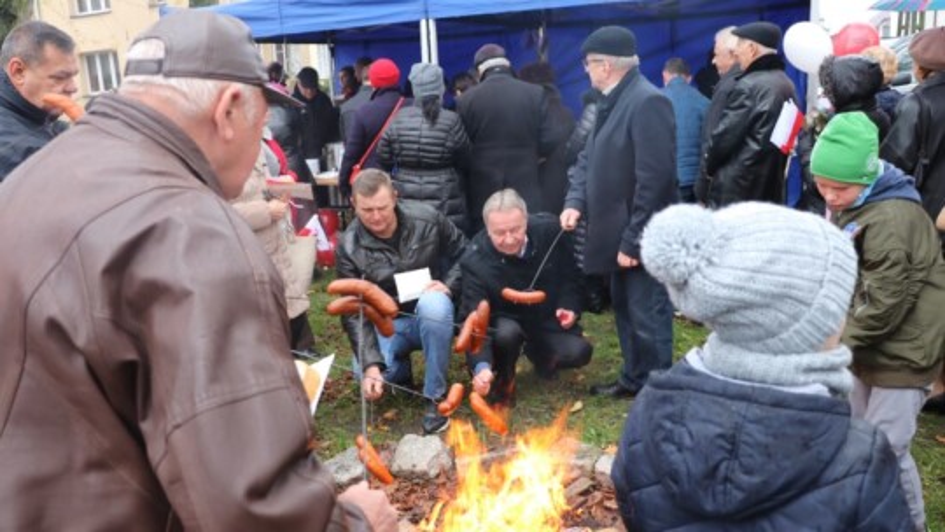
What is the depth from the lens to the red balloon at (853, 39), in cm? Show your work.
Edges: (831, 39), (880, 39)
Actual size parallel to the image plane ~ 39.3 cm
Apparent size = 880 - 831 = 49 px
Focal length ~ 790 px
Depth = focal length * actual size / apparent size = 790 * 39.3 / 49 = 633.6 cm
